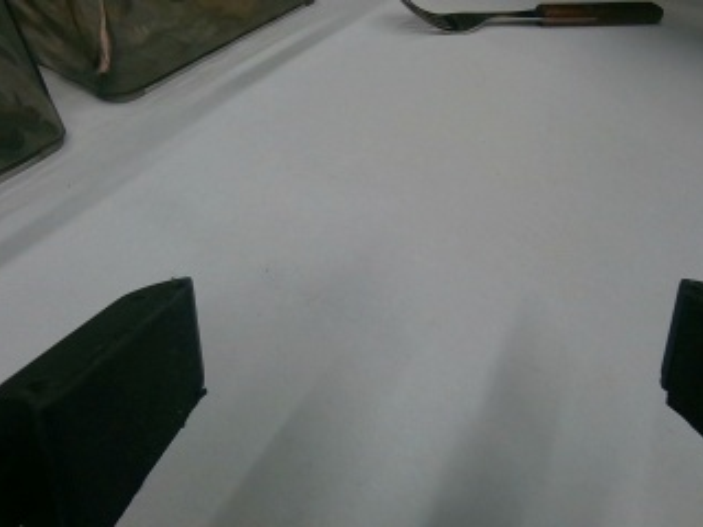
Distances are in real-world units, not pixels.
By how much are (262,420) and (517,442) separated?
2.74 inches

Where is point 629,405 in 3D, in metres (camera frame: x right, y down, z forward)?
(0.084, 0.043, 0.137)

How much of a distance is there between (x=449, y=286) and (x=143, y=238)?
0.339 ft

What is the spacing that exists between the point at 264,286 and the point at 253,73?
0.127 meters

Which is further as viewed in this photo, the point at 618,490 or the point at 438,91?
the point at 438,91

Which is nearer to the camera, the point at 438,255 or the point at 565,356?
the point at 565,356

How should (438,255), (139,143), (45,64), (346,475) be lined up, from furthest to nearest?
1. (45,64)
2. (139,143)
3. (438,255)
4. (346,475)

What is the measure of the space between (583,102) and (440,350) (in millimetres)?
180

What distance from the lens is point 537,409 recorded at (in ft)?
0.442

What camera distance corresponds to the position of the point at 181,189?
180 mm

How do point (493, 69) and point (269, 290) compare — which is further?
point (493, 69)

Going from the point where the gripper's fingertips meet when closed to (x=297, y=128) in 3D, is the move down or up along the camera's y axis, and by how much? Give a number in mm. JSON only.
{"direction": "up", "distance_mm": 66}

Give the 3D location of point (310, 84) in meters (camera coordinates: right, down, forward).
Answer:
(-0.019, -0.086, 0.232)

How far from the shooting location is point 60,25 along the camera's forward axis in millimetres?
188

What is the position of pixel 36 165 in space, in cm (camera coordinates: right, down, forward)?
(-11.4, -3.5, 18.1)

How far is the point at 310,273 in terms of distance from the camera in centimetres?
16.0

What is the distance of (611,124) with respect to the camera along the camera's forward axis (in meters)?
0.235

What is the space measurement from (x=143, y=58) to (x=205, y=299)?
117 millimetres

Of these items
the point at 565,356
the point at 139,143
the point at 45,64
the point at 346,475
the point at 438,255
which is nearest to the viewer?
the point at 346,475

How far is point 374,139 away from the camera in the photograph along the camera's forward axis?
209 millimetres

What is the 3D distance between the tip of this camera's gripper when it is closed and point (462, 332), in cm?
4.3

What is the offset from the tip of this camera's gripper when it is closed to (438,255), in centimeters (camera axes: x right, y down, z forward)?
(1.3, -1.0, 5.7)

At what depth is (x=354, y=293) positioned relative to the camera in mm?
156

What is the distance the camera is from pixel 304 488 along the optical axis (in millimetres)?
118

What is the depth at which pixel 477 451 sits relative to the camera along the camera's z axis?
12.6cm

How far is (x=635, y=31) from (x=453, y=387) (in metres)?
0.311

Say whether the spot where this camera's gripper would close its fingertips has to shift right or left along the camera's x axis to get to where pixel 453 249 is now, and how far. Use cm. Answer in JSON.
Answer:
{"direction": "right", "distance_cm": 1.9}
